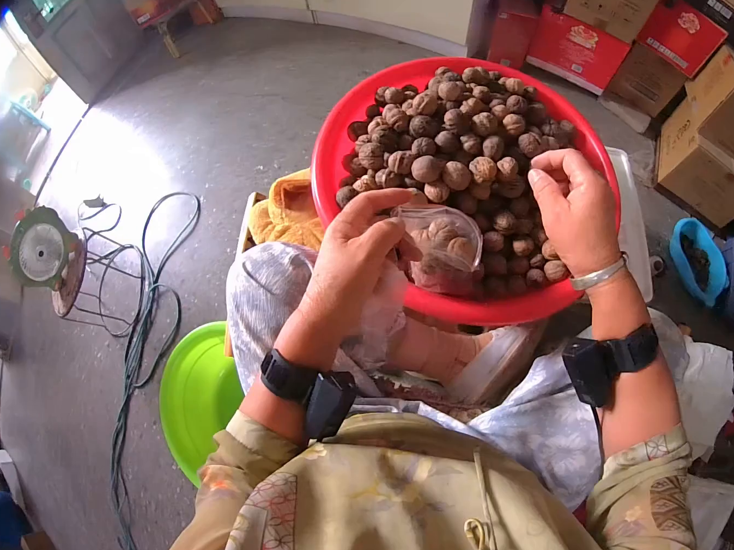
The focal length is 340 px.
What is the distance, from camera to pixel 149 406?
105.1cm

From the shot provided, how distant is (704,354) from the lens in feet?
1.436

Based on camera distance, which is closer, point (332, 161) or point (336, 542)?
point (336, 542)

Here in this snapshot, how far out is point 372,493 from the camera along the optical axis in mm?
224

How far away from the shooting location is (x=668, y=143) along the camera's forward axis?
822 mm

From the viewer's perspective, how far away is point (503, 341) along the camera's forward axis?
21.02 inches

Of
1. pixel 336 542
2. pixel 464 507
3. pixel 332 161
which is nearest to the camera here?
pixel 336 542

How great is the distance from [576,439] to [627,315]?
0.175 m

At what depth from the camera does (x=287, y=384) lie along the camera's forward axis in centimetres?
28.8

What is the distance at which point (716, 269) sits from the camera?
72.6 centimetres

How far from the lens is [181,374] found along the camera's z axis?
81.2 centimetres

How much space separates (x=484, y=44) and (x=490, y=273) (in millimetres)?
1143

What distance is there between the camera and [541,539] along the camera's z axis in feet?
0.551

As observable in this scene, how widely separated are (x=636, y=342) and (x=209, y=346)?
93.4cm

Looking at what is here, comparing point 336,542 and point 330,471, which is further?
point 330,471

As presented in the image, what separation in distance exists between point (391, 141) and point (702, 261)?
4.164 feet

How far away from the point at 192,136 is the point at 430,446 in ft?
5.180

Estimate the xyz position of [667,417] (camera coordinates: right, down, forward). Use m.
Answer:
(0.281, 0.138, 0.203)

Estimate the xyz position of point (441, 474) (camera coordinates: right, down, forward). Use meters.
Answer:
(0.060, 0.179, 0.257)

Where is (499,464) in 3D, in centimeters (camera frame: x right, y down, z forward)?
(13.1, 19.9, 29.0)

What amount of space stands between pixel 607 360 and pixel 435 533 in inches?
8.49

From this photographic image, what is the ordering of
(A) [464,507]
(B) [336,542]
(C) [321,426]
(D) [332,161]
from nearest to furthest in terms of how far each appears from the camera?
(B) [336,542] → (A) [464,507] → (C) [321,426] → (D) [332,161]
